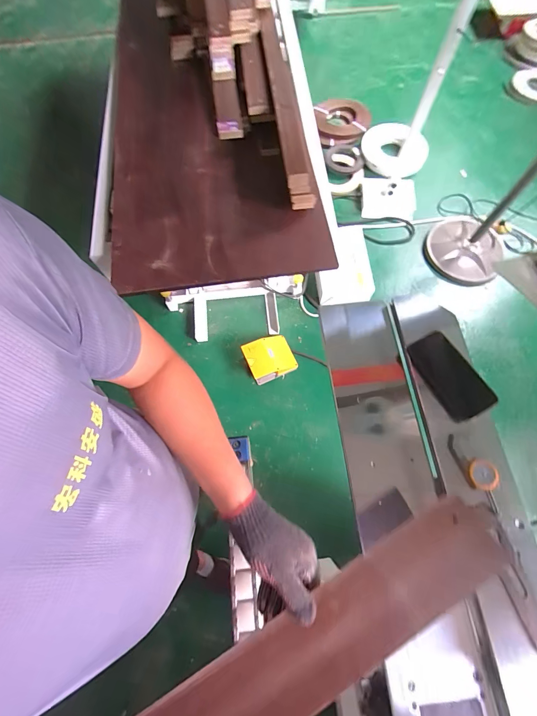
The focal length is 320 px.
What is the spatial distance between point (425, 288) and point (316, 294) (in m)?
0.670

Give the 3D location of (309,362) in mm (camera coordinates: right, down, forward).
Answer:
(199, 22, 1548)

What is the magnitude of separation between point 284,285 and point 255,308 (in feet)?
0.604

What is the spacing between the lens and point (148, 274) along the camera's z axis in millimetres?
837

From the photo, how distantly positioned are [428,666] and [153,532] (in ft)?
1.494

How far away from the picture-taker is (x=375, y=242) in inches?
70.84

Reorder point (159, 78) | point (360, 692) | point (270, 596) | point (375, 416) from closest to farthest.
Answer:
1. point (270, 596)
2. point (360, 692)
3. point (159, 78)
4. point (375, 416)

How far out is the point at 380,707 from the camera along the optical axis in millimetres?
518

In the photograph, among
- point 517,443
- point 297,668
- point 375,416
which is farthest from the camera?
point 375,416

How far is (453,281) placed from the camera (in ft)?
5.760

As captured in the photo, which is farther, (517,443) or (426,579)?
(517,443)

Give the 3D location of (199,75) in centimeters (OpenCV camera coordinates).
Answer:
(-22.3, -91.4, 103.0)

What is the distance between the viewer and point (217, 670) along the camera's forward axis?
36.9 cm

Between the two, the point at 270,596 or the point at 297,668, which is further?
the point at 270,596

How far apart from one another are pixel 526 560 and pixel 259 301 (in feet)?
4.586

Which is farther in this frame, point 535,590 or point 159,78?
point 159,78

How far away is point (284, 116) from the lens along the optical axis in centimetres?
87.7

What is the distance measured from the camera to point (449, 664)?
464 mm

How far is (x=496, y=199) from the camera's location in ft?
6.240

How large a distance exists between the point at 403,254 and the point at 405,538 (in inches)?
67.76

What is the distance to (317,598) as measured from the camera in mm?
382

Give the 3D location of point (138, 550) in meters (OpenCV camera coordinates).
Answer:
(-0.131, 0.194, 0.322)

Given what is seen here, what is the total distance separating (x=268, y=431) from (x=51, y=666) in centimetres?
122.1
